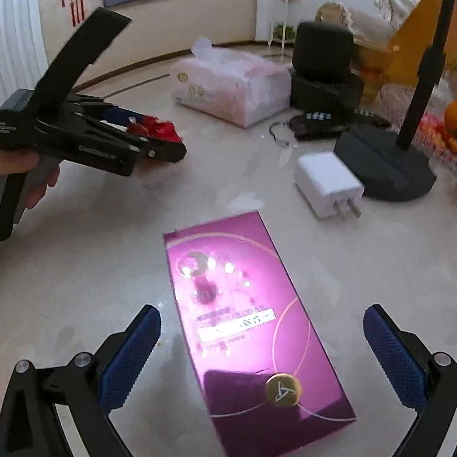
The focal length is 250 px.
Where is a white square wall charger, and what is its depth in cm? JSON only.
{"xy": [328, 184], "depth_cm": 16.7}
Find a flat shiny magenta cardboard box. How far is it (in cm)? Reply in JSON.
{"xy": [255, 343], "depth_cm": 10.1}
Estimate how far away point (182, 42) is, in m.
2.108
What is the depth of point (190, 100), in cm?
27.7
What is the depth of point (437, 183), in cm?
23.0
